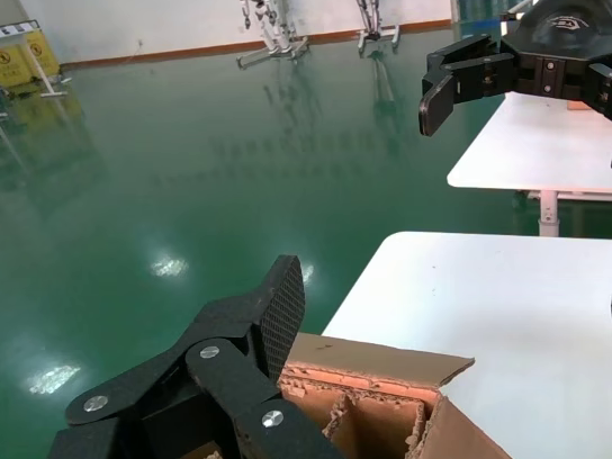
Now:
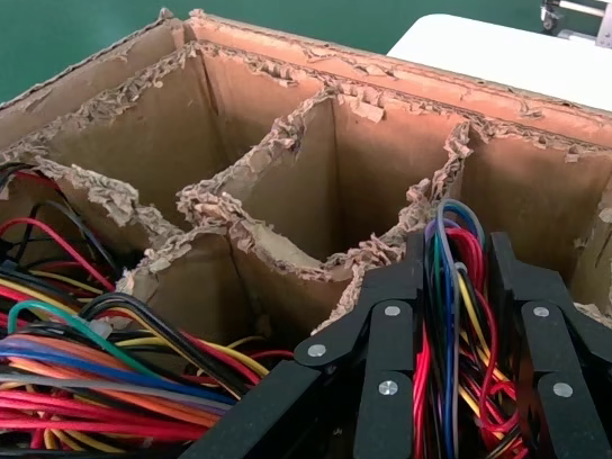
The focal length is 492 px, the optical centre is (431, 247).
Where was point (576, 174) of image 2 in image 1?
[403, 414]
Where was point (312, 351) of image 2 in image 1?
on the gripper
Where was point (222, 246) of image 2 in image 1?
out of view
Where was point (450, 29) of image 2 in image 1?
[408, 245]
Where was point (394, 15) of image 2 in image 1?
[389, 203]
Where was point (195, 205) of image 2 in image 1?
out of view
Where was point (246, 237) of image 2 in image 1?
out of view
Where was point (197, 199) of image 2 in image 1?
out of view
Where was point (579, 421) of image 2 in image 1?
on the gripper
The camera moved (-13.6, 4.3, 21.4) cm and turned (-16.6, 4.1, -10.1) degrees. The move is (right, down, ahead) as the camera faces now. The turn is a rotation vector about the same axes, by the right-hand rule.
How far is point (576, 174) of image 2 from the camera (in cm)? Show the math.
Match in image 1: (403, 414)
Lens distortion: small
Corrected for the turn = (403, 414) rotated by (16.6, -4.1, 10.1) degrees = (354, 257)
Disparity in x = 354 − 576 = -222 px
Pixels from centre = 354 − 431 = -77 px
Depth = (focal length × move right − pixels from centre × move ahead) / disparity = (492 × (-13.6) − (-77) × 21.4) / (-222) = (-6691.2 − (-1647.8)) / (-222) = -5043.4 / (-222) = 22.7 cm
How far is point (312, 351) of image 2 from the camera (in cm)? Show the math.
Match in image 1: it moves with the camera, so can't triangulate
Depth ≈ 10.5 cm
